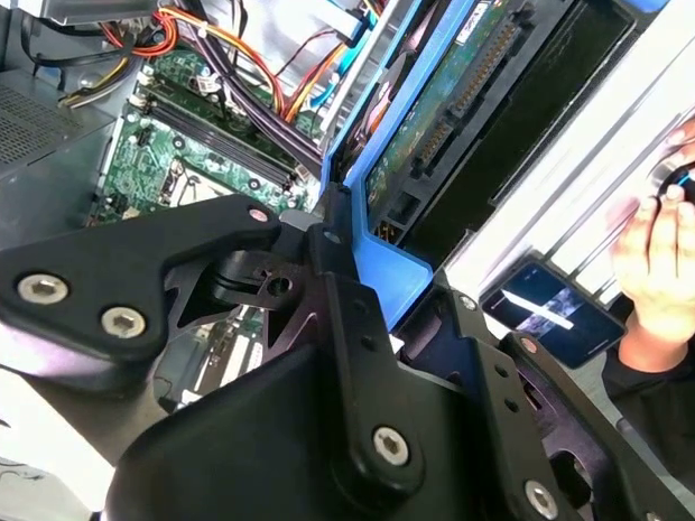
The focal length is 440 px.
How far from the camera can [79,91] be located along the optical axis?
35.7cm

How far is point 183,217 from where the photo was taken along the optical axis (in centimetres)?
9.4

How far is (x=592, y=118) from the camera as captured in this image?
0.387 metres

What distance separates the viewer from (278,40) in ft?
1.192

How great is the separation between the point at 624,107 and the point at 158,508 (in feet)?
1.482

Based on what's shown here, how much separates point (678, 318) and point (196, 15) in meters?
0.508

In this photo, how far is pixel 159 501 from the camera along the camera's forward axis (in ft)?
0.167

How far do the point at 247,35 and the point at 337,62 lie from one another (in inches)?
4.10

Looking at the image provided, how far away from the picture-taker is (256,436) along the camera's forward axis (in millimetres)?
64

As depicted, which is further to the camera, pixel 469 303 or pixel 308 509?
pixel 469 303

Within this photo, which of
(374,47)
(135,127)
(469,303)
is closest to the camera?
(469,303)

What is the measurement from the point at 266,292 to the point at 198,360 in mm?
365

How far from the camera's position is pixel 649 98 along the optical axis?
377mm

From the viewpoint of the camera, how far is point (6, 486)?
2024 millimetres

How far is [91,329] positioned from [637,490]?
9.9 cm

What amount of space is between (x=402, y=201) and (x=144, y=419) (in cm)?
9.0

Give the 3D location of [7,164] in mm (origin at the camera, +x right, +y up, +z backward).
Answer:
(-219, 62, -279)

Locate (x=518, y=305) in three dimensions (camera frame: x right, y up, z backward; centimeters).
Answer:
(18.3, -4.8, -47.7)

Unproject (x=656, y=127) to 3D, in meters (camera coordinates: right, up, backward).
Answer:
(0.272, 0.118, -0.390)

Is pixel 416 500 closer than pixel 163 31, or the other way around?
pixel 416 500

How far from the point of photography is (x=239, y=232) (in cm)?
9.9

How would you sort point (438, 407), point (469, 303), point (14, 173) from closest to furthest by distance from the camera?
1. point (438, 407)
2. point (469, 303)
3. point (14, 173)

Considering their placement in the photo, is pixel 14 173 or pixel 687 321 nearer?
pixel 14 173
